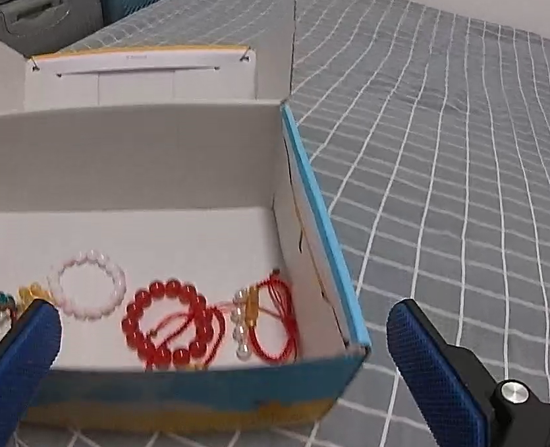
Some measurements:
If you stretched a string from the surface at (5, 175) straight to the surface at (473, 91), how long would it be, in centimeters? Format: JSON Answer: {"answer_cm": 83.4}
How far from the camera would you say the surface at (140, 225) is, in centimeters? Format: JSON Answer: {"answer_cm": 38.1}
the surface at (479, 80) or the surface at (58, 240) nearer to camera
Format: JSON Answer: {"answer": "surface at (58, 240)"}
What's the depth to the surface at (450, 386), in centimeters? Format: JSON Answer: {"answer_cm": 7.8}
